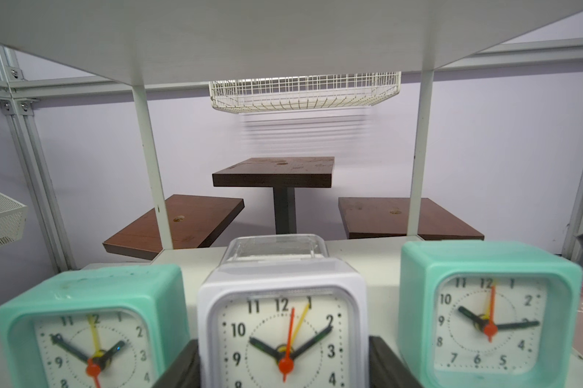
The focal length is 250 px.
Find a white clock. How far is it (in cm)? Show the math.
Position in the image: (284, 332)
Edge pixels: (198, 338), (367, 334)
Apparent span = √((367 − 198)² + (338 − 334)²) = 169 px
Physical span ≈ 5.7 cm
Distance from the camera = focal length × physical span ÷ apparent span = 250 × 5.7 ÷ 169 = 8.4 cm
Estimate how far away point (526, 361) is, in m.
0.11
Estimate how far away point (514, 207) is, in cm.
52.2
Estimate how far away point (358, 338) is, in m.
0.08
